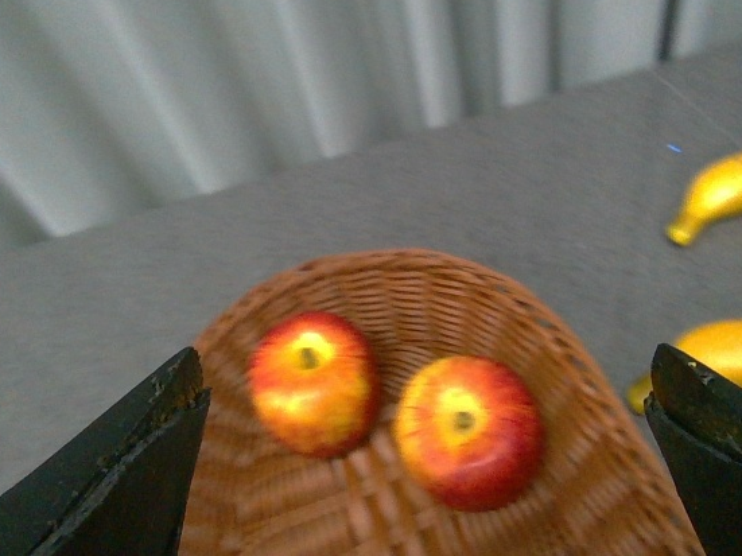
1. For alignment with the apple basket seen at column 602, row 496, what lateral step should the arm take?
right 9.4 cm
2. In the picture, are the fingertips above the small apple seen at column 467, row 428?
yes
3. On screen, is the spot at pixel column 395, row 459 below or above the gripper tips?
below
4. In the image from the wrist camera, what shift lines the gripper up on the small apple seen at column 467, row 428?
right 3.6 cm and down 12.3 cm
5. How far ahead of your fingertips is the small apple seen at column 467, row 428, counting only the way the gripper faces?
8.8 cm
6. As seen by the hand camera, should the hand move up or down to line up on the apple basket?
down
